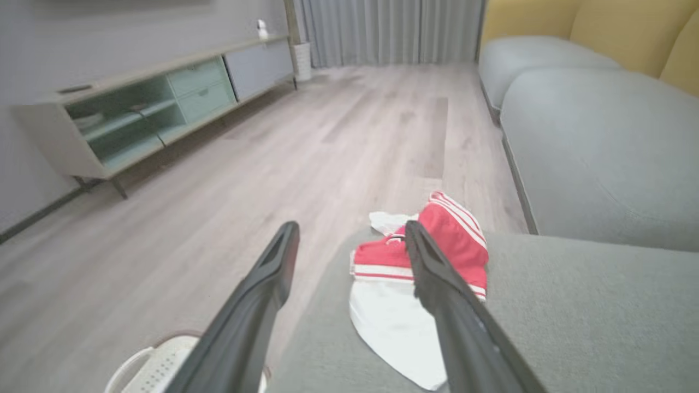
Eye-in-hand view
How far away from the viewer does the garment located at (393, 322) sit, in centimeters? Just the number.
28.9

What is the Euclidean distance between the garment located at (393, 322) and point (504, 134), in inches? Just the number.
48.8

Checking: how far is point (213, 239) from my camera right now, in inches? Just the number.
40.0

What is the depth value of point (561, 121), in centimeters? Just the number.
76.6

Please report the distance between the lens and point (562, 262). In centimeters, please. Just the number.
34.1

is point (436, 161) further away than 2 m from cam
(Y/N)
N

